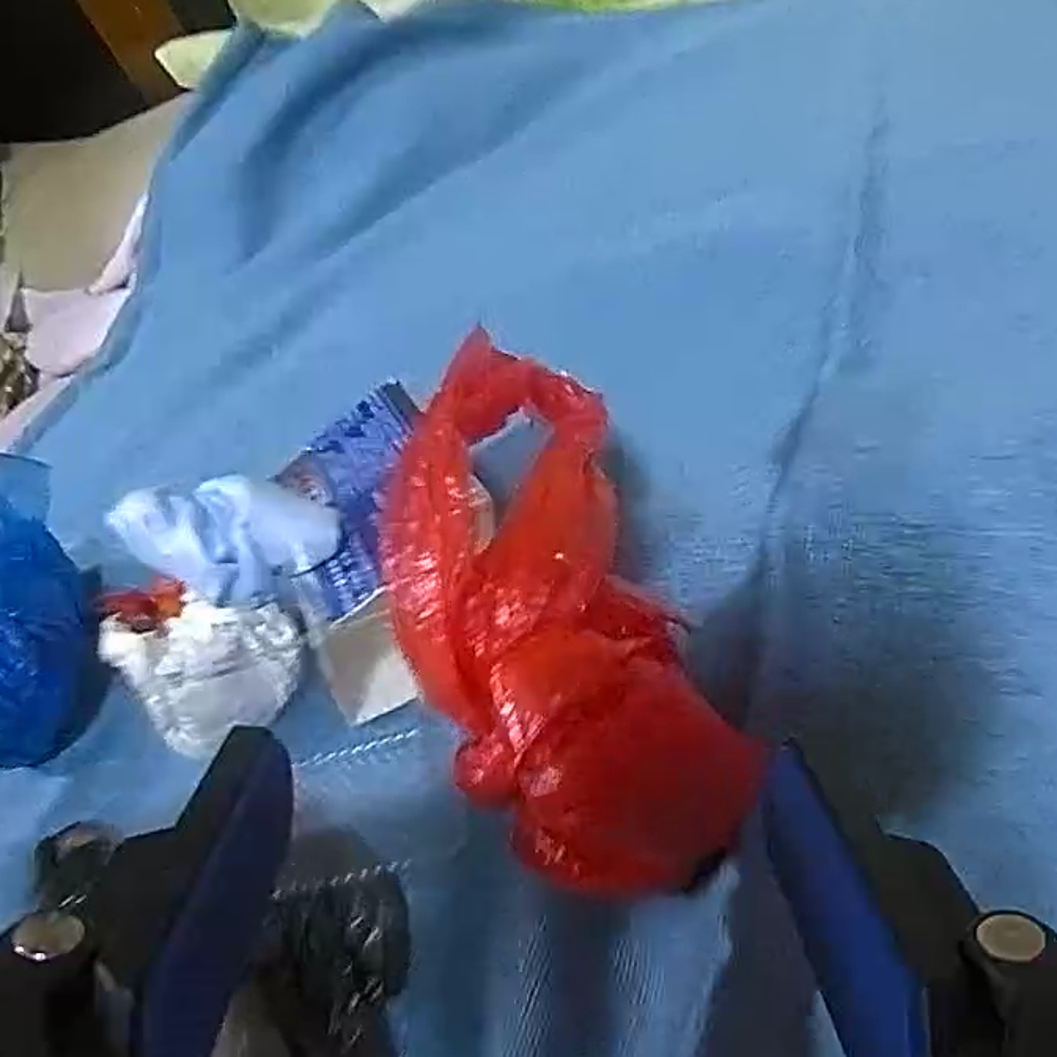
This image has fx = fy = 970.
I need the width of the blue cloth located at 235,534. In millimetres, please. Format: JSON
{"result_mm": 34}
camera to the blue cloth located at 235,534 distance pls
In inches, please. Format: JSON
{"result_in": 9.6}
